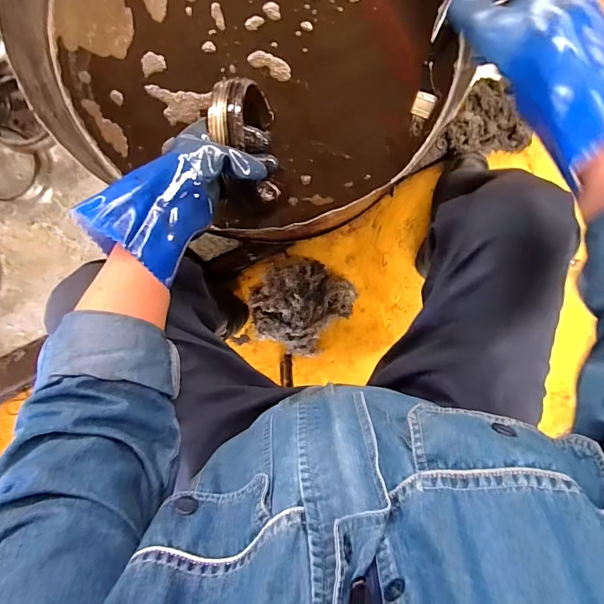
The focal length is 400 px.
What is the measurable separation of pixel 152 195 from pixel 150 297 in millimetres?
96

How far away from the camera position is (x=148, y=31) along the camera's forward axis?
0.53 m

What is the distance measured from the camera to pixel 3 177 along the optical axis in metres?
0.85

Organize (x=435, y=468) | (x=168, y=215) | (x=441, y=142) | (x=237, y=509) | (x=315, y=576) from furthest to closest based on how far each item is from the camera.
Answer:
1. (x=441, y=142)
2. (x=168, y=215)
3. (x=237, y=509)
4. (x=435, y=468)
5. (x=315, y=576)

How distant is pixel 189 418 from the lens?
1.448 feet

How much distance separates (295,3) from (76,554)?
0.61 m

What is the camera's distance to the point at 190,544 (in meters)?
0.26

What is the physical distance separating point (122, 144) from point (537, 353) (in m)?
0.57

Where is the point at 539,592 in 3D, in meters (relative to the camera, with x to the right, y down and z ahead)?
(0.112, 0.136, 0.188)

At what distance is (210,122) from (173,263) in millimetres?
158

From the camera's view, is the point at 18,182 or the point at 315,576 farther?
the point at 18,182

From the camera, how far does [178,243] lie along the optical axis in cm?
40.4

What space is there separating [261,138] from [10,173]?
701 mm

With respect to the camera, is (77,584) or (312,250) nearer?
(77,584)

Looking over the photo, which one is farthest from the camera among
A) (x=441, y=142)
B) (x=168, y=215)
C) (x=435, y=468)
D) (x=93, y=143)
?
(x=441, y=142)

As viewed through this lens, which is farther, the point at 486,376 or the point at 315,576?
the point at 486,376

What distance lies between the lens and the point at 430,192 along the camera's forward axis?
0.80 metres

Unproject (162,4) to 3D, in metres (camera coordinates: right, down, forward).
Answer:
(-0.183, -0.395, 0.521)

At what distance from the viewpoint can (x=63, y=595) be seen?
0.23 metres

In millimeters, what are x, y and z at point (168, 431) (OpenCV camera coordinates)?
(-119, 116, 370)

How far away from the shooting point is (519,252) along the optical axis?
37.6 centimetres

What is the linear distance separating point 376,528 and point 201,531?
0.383 feet

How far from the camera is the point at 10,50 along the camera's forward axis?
455 millimetres
